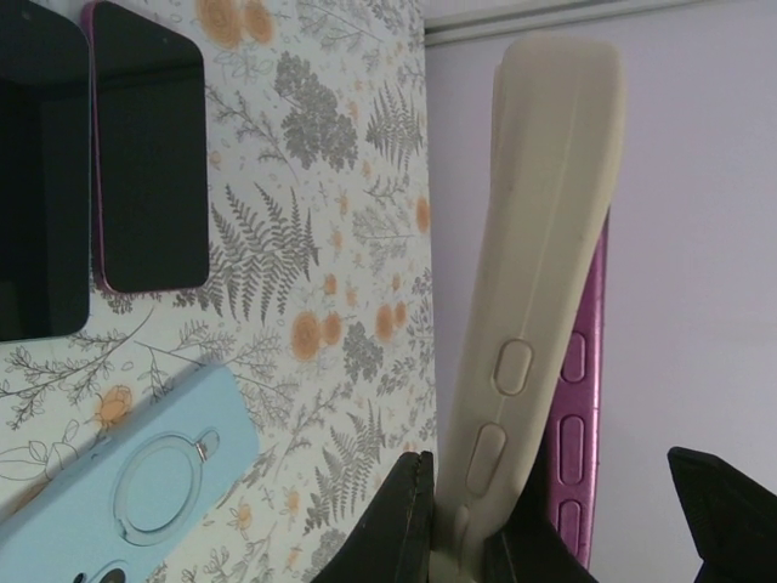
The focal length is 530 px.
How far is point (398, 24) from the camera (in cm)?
61.0
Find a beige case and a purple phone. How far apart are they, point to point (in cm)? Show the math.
Beige case: pixel (556, 109), depth ≈ 5.4 cm
Purple phone: pixel (571, 434), depth ≈ 7.3 cm
Gap across the image ≈ 3.9 cm
Depth gap = 7.3 - 5.4 = 1.9 cm
Distance = √(gap across the image² + depth gap²) = √(3.9² + 1.9²) = 4.3 cm
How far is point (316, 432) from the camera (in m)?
0.446
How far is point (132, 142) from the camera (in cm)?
27.4
